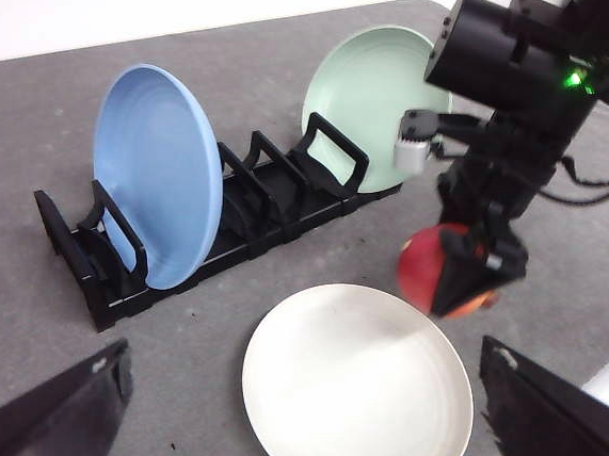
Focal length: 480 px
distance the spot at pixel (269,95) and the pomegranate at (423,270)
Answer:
Approx. 456 mm.
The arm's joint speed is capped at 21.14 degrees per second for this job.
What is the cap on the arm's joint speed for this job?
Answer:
The arm's joint speed is capped at 21.14 degrees per second.
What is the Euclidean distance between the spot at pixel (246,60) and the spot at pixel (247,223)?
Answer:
Approx. 395 mm.
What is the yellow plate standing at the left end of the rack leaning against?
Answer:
That plate is blue, not yellow; it leans in the rack's slots.
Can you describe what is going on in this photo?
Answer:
A black robotic gripper holds a round red object near the edge of a pale, empty plate. Behind it, a black rack holds a blue plate at one end and a light green plate at the other. Parts of another gripper show at the bottom corners of the view.
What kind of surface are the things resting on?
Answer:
A flat, dark grey surface
